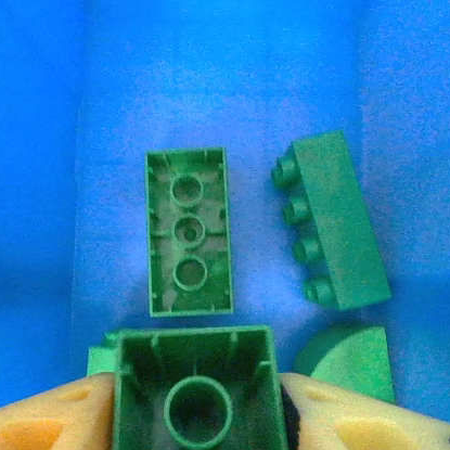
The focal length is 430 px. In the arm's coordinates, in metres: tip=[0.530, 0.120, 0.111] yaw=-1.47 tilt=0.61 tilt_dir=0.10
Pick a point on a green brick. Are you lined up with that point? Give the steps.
Green brick: pixel (200, 426)
Where the gripper would land if lowered vertically: (198, 396)
Offset right in the image: about 0.001 m
Offset up in the image: about -0.009 m
Image right, in the arm's axes = (cos(yaw), sin(yaw)) = (cos(-1.47), sin(-1.47)) = (0.101, -0.995)
Image up, in the arm's axes = (-sin(yaw), cos(yaw)) = (0.995, 0.101)
Move = offset right * image right + offset up * image up = 0.001 * (0.101, -0.995) + (-0.009) * (0.995, 0.101) = (-0.009, -0.002) m
New position = tip + move = (0.530, 0.120) + (-0.009, -0.002) = (0.521, 0.118) m
Length of the move = sqrt((-0.009)^2 + (-0.002)^2) = 0.009 m
Lined up (within 0.02 m)? 0.009 < 0.02, so yes
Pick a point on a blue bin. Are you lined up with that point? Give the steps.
Blue bin: pixel (12, 98)
Where the gripper would land if lowered vertically: (198, 396)
Offset right in the image: about -0.054 m
Offset up in the image: about 0.081 m
Image right, in the arm's axes = (cos(yaw), sin(yaw)) = (cos(-1.47), sin(-1.47)) = (0.101, -0.995)
Image up, in the arm's axes = (-sin(yaw), cos(yaw)) = (0.995, 0.101)
Move = offset right * image right + offset up * image up = -0.054 * (0.101, -0.995) + 0.081 * (0.995, 0.101) = (0.075, 0.062) m
New position = tip + move = (0.530, 0.120) + (0.075, 0.062) = (0.605, 0.182) m
Length of the move = sqrt(0.075^2 + 0.062^2) = 0.097 m
Lined up (within 0.02 m)? 0.097 >= 0.02, so no
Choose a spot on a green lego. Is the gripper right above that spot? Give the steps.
Green lego: pixel (328, 211)
Where the gripper would land if lowered vertically: (198, 396)
Offset right in the image: about 0.047 m
Offset up in the image: about 0.050 m
Image right, in the arm's axes = (cos(yaw), sin(yaw)) = (cos(-1.47), sin(-1.47)) = (0.101, -0.995)
Image up, in the arm's axes = (-sin(yaw), cos(yaw)) = (0.995, 0.101)
Move = offset right * image right + offset up * image up = 0.047 * (0.101, -0.995) + 0.050 * (0.995, 0.101) = (0.054, -0.042) m
New position = tip + move = (0.530, 0.120) + (0.054, -0.042) = (0.584, 0.078) m
Length of the move = sqrt(0.054^2 + (-0.042)^2) = 0.068 m
Lined up (within 0.02 m)? 0.068 >= 0.02, so no
